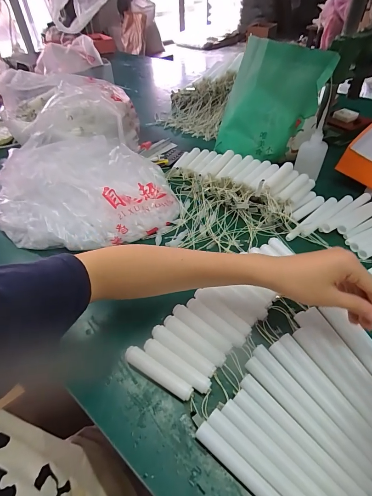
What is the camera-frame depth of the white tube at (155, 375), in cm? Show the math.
Edges: (126, 349), (190, 396)
Real size across the view ~ 9.1 cm
Size in the image = sqrt((190 - 126)**2 + (396 - 349)**2) = 79 px
Focal length ~ 280 px
Depth = focal length * real size / size in the image = 280 * 9.1 / 79 = 32.3 cm
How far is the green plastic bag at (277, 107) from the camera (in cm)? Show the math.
Edges: (296, 43), (257, 159)
Real size across the view ~ 26.2 cm
Size in the image = sqrt((296 - 257)**2 + (159 - 43)**2) = 122 px
Depth = focal length * real size / size in the image = 280 * 26.2 / 122 = 60.1 cm
